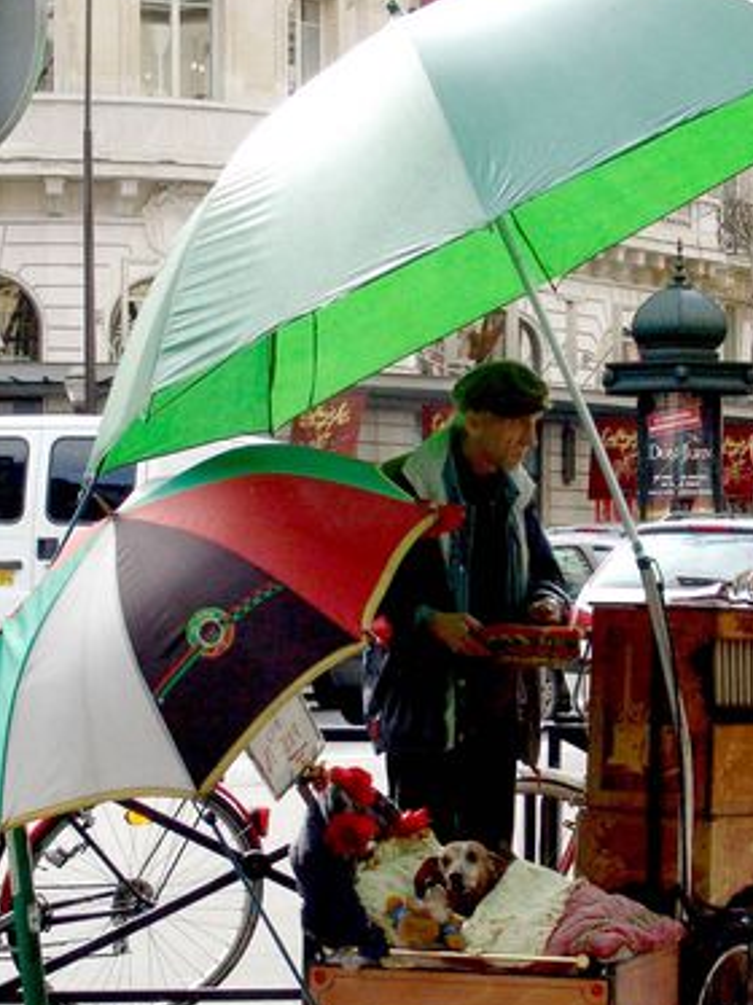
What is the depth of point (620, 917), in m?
5.930
